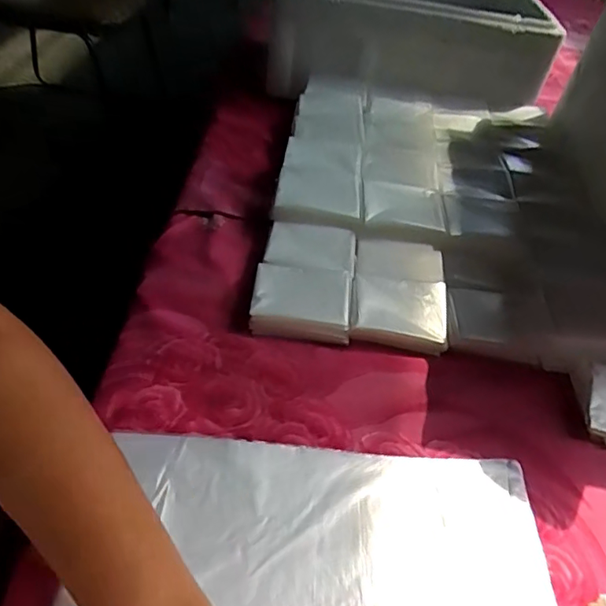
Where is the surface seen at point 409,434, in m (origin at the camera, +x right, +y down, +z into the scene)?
(0.085, 0.104, 0.411)

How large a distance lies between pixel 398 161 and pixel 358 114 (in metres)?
0.141

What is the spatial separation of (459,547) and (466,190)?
0.371 meters

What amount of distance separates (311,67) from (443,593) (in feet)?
2.470

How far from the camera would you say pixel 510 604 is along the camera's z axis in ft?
1.103

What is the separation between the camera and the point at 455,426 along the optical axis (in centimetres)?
41.8

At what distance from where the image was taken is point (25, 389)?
0.275m

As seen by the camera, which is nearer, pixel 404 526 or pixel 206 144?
pixel 404 526

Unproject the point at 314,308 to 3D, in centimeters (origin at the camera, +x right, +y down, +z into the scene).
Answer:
(1.0, 0.5, 45.6)

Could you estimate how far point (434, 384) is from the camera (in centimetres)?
44.0

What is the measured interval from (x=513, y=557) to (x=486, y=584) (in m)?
0.029

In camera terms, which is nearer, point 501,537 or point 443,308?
point 501,537

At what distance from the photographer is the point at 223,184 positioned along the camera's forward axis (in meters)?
0.618

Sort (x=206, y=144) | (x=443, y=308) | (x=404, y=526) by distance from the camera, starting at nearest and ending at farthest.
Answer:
1. (x=404, y=526)
2. (x=443, y=308)
3. (x=206, y=144)

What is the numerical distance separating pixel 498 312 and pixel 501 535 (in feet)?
0.668

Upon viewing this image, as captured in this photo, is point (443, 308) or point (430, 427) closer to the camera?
point (430, 427)

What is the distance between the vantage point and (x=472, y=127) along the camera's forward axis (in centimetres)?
69.2

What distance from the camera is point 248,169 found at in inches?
24.98

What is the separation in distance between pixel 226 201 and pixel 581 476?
1.434 feet

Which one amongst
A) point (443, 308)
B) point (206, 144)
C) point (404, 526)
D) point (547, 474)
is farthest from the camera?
point (206, 144)

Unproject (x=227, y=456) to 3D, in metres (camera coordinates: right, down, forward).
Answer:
(-0.056, 0.112, 0.380)

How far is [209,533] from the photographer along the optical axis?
339mm

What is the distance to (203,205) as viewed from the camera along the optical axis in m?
0.594
